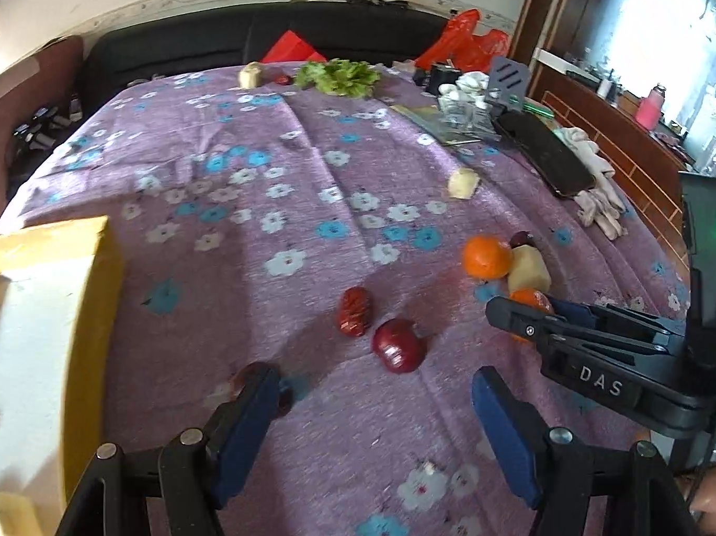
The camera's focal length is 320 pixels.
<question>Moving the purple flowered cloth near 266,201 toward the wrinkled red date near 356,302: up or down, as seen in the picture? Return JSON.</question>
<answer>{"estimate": "down"}</answer>
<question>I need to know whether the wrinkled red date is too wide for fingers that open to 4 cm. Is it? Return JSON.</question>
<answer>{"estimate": false}</answer>
